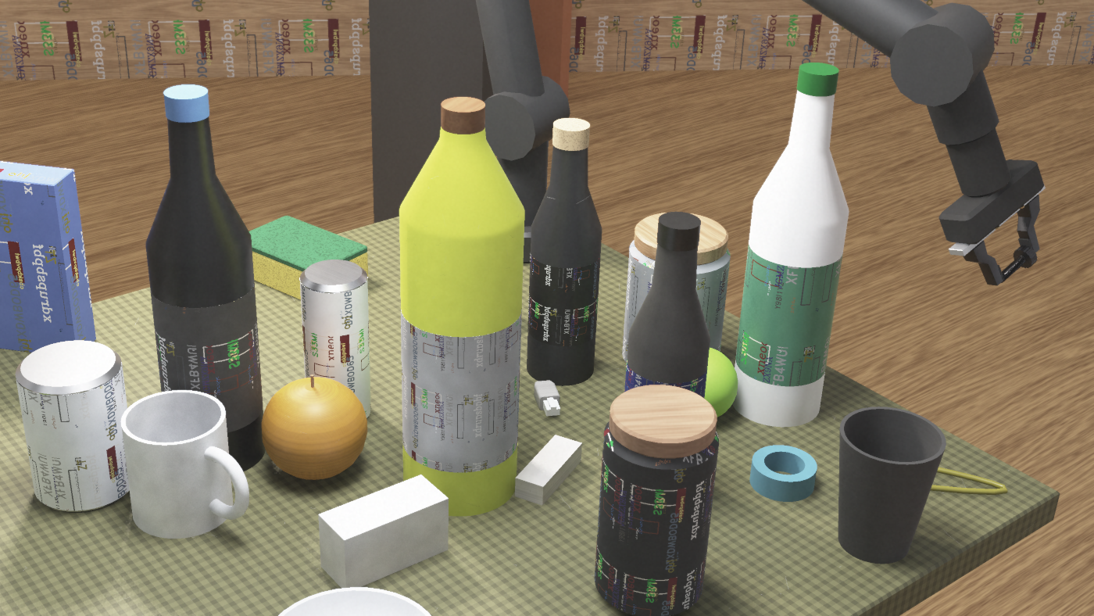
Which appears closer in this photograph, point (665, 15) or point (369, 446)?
point (369, 446)

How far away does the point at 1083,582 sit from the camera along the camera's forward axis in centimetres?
235.3

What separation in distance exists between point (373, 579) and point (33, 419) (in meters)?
0.27

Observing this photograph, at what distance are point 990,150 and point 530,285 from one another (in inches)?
15.69

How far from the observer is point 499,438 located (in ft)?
3.46

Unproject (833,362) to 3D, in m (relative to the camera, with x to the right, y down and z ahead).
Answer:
(0.595, 0.113, 2.963)

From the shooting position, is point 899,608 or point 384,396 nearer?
point 899,608

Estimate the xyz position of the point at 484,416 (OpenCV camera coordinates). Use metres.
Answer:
(-0.046, 0.079, 1.037)

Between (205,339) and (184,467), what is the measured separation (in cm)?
9.7

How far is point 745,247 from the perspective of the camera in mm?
3436

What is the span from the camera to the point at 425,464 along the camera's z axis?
106.1 centimetres

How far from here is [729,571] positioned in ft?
3.37

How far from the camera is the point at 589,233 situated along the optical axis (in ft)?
3.89

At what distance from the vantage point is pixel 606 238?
3454 millimetres

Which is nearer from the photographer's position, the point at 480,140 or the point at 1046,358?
the point at 480,140

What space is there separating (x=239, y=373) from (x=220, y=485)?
0.287 feet

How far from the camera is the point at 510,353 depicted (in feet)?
3.38
